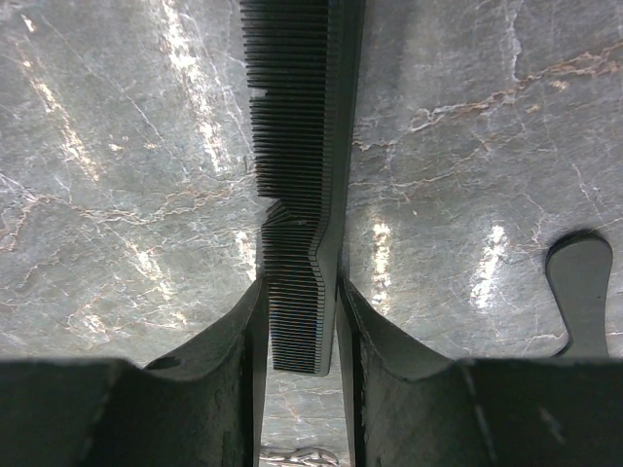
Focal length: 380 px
- I need the actual distance from pixel (x=583, y=307) to pixel (x=236, y=393), not the on-screen one. Use a full sentence.
- The 3D distance between pixel (x=583, y=307) and pixel (x=236, y=393) comes to 0.151 m.
- Given pixel (x=563, y=413) and pixel (x=583, y=307), return the one closer to the camera. Use a full sentence.
- Measured from the camera, the closer of pixel (x=563, y=413) and pixel (x=583, y=307) is pixel (x=563, y=413).
- Give me the range from the camera to pixel (x=461, y=88). Use a full sentence.
- Measured from the camera, pixel (x=461, y=88) is 0.095 m away.
